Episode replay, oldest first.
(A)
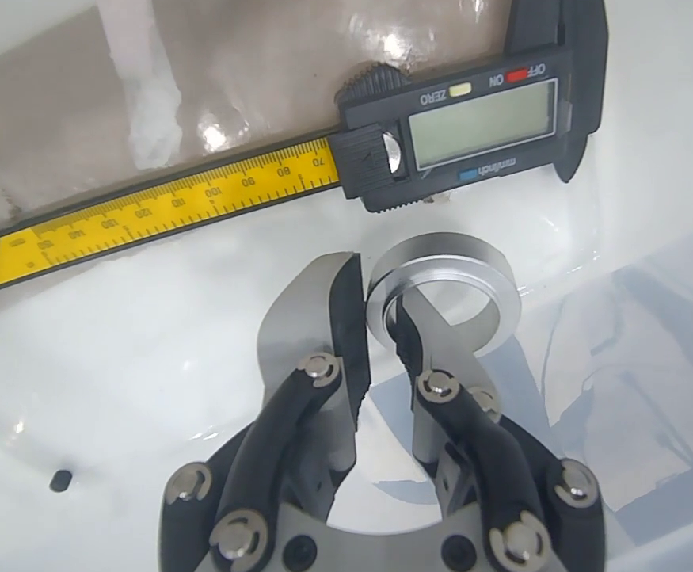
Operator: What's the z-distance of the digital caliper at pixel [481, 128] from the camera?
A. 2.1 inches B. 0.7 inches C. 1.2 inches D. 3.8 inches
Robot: D
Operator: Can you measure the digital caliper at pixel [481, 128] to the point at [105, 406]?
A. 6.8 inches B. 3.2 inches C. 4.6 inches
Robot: A
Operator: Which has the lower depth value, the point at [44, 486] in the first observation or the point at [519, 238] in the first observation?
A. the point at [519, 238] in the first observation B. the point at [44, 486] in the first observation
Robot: A
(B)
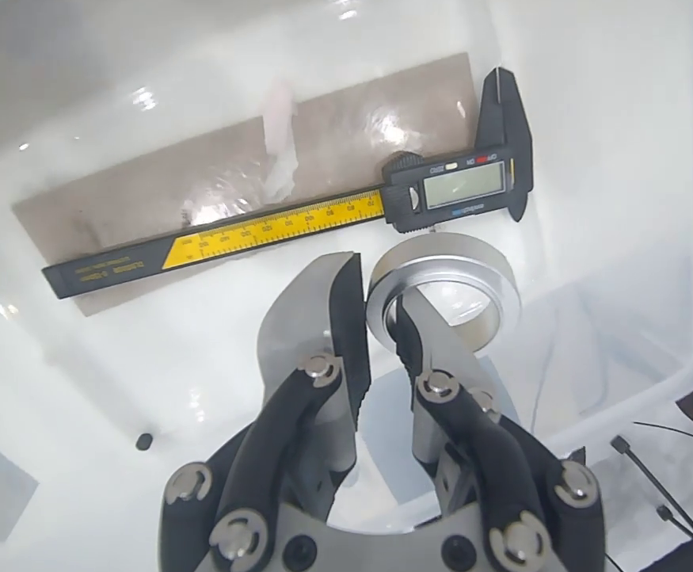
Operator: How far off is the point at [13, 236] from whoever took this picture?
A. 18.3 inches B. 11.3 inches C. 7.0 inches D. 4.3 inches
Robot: C
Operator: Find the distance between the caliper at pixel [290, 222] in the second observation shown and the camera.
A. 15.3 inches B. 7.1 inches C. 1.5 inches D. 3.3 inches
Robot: B
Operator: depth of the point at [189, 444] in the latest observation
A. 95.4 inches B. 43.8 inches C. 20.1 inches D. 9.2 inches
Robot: D
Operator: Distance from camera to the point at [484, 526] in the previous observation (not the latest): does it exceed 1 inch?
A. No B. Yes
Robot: B
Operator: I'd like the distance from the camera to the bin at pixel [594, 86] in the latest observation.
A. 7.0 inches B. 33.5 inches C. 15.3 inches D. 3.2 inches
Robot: A
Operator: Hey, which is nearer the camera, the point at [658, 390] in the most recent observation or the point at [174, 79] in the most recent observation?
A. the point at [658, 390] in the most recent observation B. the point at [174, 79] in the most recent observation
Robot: A
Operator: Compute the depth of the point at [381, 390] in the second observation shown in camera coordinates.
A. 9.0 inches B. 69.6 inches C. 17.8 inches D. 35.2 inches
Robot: A
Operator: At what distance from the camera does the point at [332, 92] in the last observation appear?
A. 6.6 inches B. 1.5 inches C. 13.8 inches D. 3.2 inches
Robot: A
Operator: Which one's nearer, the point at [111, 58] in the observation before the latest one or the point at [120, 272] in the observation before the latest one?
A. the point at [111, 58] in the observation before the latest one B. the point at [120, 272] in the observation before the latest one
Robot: A
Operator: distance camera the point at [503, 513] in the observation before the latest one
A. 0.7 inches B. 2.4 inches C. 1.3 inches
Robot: B
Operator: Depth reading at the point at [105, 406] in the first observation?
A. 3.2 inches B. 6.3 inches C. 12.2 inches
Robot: B
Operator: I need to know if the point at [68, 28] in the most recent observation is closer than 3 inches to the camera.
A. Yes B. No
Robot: B
